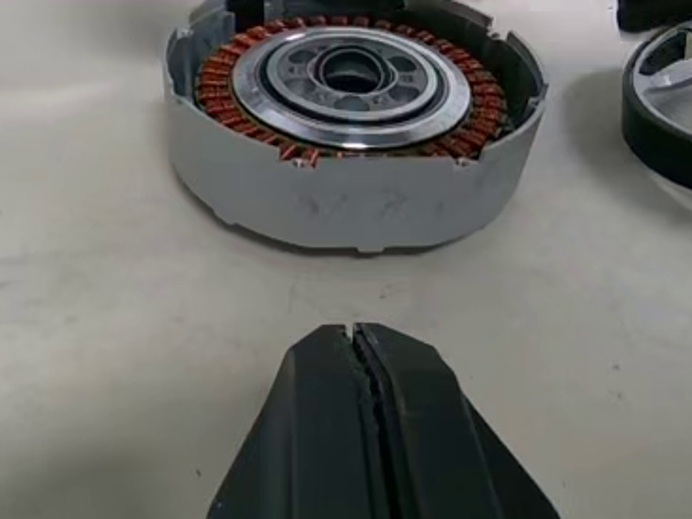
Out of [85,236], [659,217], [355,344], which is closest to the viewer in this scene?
[355,344]

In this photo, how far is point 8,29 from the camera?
0.239 m

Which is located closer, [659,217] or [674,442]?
[674,442]

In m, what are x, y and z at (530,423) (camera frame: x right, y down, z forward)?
(0.035, 0.032, 0.145)

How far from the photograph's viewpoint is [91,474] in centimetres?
12.7

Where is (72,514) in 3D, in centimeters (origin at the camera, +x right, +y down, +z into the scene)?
(-4.6, 4.3, 12.1)

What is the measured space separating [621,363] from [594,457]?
1.03 inches

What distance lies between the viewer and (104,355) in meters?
0.146

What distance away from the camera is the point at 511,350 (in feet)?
0.521

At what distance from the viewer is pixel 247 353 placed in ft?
0.496

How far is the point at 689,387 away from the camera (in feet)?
0.511

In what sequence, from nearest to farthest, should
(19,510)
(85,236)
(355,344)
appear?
(355,344), (19,510), (85,236)

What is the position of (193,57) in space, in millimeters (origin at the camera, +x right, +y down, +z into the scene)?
(-40, -53, 193)

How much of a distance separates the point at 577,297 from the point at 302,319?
0.209ft

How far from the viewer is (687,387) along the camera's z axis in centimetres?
15.6

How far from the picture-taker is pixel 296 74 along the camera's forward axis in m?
0.188

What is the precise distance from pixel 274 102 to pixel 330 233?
3.6 centimetres

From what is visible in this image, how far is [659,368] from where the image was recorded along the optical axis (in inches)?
6.25

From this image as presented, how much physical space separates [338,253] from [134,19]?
0.131m

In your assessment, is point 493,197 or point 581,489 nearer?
point 581,489

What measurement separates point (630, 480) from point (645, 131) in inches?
4.16

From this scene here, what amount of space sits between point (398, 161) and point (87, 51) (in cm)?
13.2

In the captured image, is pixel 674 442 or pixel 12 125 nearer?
pixel 674 442
